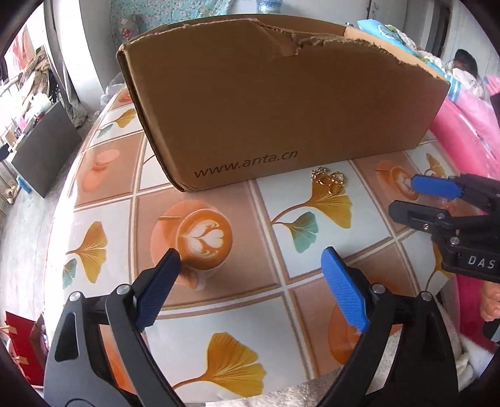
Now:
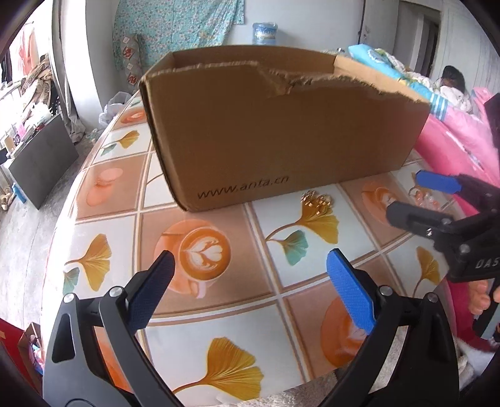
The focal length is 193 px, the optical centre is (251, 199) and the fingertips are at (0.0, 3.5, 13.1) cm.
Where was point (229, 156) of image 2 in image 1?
[228, 128]
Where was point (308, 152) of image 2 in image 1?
[318, 124]
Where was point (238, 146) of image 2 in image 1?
[237, 116]
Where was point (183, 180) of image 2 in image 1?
[177, 158]
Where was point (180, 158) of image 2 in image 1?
[170, 133]
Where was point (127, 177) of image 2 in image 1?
[124, 159]
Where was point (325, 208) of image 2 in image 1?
[337, 187]
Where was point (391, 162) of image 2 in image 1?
[406, 141]
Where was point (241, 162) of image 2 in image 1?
[241, 134]
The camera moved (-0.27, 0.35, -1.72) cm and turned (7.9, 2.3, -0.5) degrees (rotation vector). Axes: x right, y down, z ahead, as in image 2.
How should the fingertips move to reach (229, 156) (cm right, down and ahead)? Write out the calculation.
In image 1: (228, 128)
Lens distortion: small
With the camera's turn undone = (228, 128) rotated by (-7.9, -2.3, 0.5) degrees = (222, 156)
Disparity in x = 222 - 229 = -7 px, too small to triangulate
Depth: about 12.7 cm
Right of the camera = (x - centre x) * depth / focal length = (229 - 251) * 12.7 / 193 = -1.4 cm
Down from the camera = (y - centre y) * depth / focal length = (156 - 199) * 12.7 / 193 = -2.8 cm
From the fingertips = (right, down, depth) - fingertips = (-1.4, -2.8, 12.7) - (0.0, 3.5, 13.1) = (-1.4, -6.3, -0.4) cm
Between the fingers? no
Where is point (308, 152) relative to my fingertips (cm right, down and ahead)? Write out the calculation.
In image 1: (318, 124)
Lens distortion: too large to triangulate
Depth: about 14.5 cm
Right of the camera: about 4.5 cm
Down from the camera: about -3.7 cm
From the fingertips = (right, down, depth) - fingertips = (4.5, -3.7, 14.5) - (0.0, 3.5, 13.1) = (4.5, -7.2, 1.4) cm
Between the fingers? no
